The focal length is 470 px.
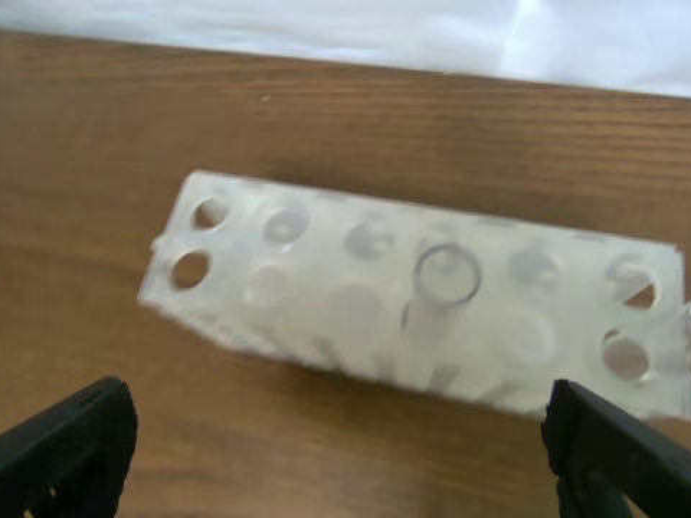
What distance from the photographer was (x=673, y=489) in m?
0.061

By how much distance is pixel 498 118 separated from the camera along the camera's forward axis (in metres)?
0.289

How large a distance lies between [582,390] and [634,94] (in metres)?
0.270

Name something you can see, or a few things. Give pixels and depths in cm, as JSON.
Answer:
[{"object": "rack", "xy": [310, 274], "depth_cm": 16.5}, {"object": "standing test tube", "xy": [445, 274], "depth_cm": 16.0}]

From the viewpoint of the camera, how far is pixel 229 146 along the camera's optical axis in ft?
0.998

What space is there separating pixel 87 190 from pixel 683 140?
0.365 m

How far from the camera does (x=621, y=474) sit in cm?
7.0

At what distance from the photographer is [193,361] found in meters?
0.252

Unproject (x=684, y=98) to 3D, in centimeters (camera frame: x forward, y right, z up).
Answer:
(28.1, 20.3, 9.6)

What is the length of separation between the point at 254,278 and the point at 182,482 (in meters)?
0.130

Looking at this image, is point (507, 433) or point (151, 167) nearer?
point (507, 433)

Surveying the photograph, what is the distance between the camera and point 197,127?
313 millimetres

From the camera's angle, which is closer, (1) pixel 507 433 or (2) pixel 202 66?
(1) pixel 507 433

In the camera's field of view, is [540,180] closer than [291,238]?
No

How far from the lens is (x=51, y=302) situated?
275 millimetres

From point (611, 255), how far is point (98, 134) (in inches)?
12.48

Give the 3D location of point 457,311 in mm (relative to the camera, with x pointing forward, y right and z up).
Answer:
(157, 37, -18)

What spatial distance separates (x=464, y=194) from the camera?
27.1cm
